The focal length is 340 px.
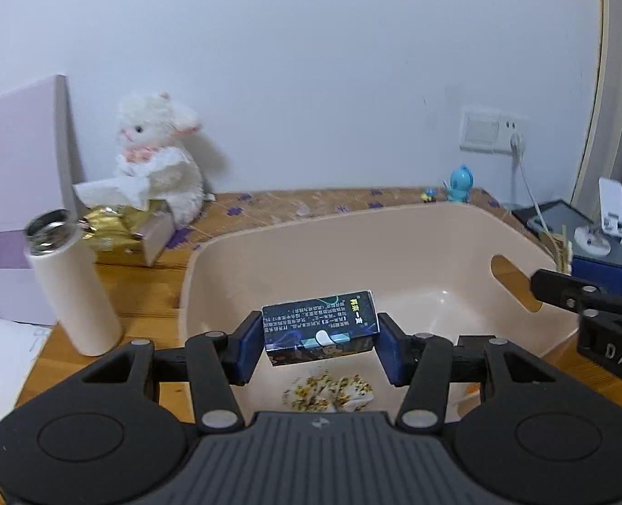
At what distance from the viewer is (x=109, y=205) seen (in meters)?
0.444

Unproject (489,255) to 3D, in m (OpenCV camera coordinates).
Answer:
(0.188, 0.005, 0.325)

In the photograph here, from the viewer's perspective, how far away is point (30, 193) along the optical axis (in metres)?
0.505

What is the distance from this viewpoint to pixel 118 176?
0.484 meters

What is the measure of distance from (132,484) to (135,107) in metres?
0.544

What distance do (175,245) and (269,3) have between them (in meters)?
0.427

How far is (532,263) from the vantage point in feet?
0.891

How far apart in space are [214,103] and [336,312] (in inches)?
20.95

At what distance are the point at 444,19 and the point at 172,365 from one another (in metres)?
0.661

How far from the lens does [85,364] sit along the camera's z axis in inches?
11.84

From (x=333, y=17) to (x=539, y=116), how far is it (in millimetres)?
492

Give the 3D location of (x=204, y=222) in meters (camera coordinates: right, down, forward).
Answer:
(-0.180, -0.050, 0.554)

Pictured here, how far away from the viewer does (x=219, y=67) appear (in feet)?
1.681

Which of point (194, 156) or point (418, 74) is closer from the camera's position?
point (418, 74)

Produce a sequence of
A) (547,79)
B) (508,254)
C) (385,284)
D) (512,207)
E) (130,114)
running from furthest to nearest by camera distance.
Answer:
(512,207) → (547,79) → (130,114) → (385,284) → (508,254)

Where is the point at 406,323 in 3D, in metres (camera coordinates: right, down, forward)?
(0.104, 0.079, 0.357)

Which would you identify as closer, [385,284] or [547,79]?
[385,284]

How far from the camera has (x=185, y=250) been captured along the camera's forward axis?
0.483 meters

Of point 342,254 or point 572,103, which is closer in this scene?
point 342,254

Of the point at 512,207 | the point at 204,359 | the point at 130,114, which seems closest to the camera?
the point at 204,359

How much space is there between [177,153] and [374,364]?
41.9cm

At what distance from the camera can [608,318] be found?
9.6 cm

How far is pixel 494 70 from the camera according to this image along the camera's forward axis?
0.534m
